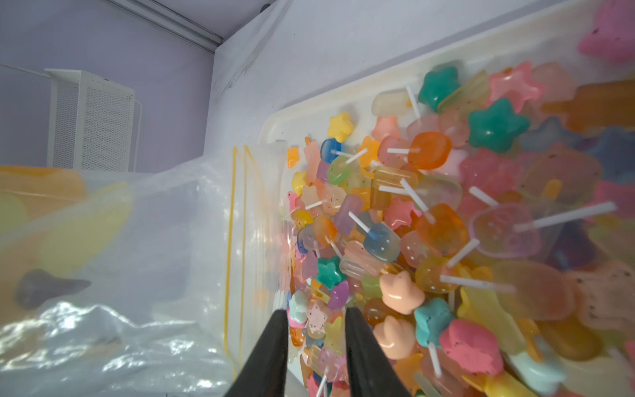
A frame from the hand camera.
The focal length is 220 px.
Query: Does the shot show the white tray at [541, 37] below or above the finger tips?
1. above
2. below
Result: 1
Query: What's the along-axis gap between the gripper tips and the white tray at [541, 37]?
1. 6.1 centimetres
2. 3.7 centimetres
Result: 1
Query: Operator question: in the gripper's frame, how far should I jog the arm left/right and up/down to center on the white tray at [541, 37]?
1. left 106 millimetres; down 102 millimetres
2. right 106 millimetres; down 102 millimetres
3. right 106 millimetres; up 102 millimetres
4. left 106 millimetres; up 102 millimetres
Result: 3
